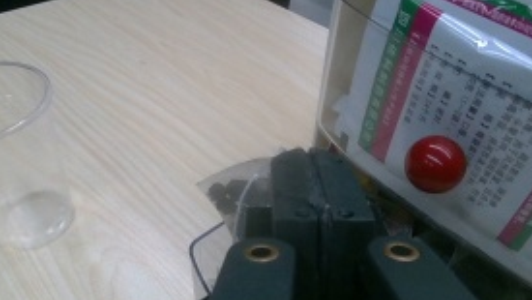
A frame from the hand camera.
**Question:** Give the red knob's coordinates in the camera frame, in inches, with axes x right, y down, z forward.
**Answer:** (1.9, 0.1, 4.8)

